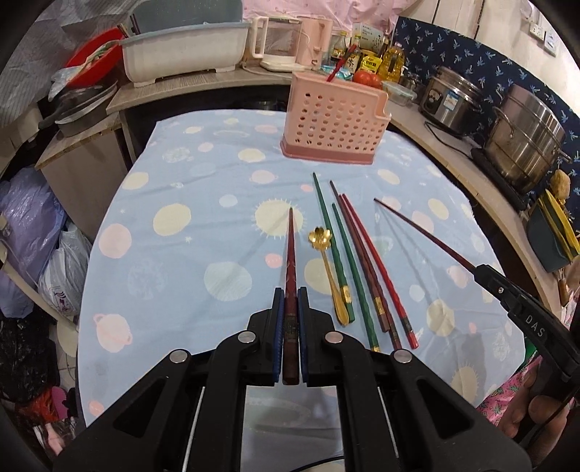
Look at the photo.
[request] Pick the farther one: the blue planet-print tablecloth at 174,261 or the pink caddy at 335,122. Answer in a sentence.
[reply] I'd go with the pink caddy.
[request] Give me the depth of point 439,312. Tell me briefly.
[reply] Roughly 23.0 cm.
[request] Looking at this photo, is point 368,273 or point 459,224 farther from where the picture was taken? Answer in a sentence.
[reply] Point 459,224 is deeper.
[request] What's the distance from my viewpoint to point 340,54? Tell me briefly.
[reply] 85.6 cm from the camera.
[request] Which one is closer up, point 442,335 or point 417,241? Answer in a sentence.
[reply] Point 442,335 is nearer.
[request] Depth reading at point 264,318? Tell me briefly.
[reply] 9.3 cm, roughly.
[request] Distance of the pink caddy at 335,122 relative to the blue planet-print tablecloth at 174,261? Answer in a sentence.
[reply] I get 31.7 cm.
